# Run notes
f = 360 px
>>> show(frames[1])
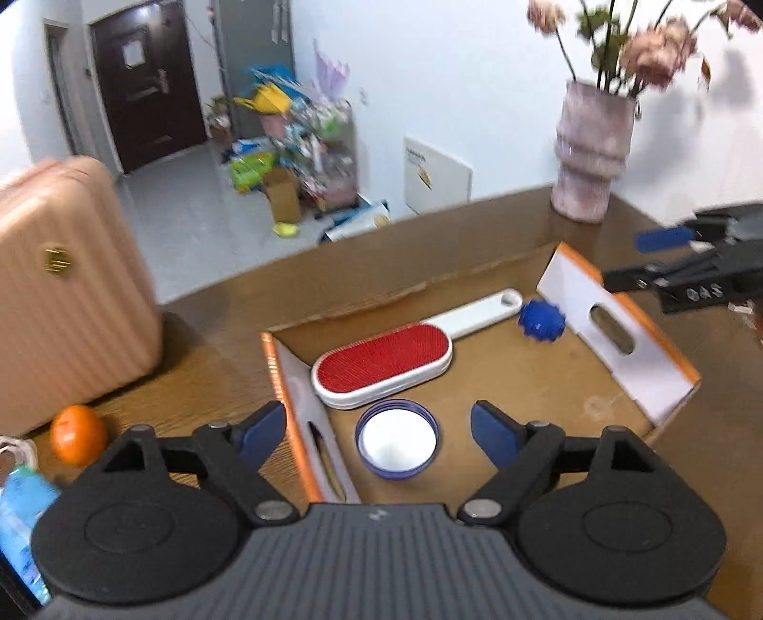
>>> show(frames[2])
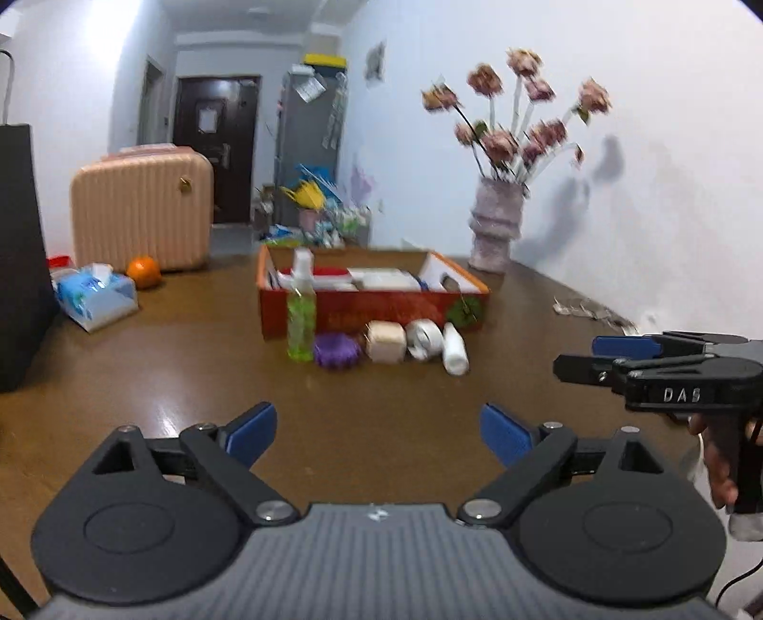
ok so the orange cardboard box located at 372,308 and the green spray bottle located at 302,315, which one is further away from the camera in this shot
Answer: orange cardboard box
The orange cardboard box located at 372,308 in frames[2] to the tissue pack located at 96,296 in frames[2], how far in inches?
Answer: 15.6
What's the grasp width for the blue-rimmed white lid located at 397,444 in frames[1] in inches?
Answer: 2.7
